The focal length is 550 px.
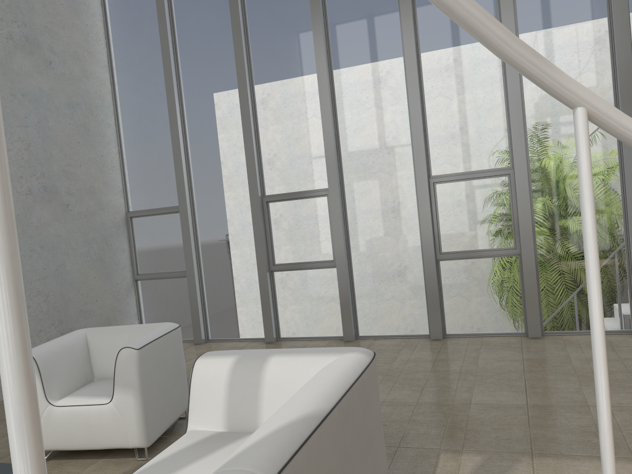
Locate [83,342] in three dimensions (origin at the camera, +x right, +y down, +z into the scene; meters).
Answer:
(-1.62, 0.74, 3.83)

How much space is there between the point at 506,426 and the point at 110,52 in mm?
5960

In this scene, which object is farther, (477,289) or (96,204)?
(96,204)

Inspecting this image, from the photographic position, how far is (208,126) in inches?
246

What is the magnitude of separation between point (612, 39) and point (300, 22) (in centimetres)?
299

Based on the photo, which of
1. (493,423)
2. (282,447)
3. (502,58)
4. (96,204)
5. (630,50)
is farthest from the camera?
(96,204)

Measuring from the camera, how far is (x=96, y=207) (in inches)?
244

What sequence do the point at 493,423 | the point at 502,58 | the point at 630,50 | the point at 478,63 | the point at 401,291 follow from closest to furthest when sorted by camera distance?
the point at 502,58 → the point at 493,423 → the point at 630,50 → the point at 478,63 → the point at 401,291

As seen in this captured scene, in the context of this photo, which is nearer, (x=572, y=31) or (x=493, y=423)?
(x=493, y=423)

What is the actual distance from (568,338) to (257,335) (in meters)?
3.23

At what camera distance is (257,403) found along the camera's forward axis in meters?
2.61

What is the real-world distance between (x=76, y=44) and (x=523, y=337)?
566cm

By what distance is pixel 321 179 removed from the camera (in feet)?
19.2

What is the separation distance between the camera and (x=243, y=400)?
2634 millimetres

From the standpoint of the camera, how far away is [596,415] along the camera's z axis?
3.29 metres

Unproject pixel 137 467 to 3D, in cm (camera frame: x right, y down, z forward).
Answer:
(-105, 135, 321)

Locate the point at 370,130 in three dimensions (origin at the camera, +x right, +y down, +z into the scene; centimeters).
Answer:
(56, -110, 563)

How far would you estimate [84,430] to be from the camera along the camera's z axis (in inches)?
130

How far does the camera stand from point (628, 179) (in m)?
4.79

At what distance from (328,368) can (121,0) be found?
5861 mm

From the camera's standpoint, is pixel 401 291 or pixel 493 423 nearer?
pixel 493 423

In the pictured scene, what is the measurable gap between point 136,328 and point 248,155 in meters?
2.67

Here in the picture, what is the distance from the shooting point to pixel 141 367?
3273 millimetres
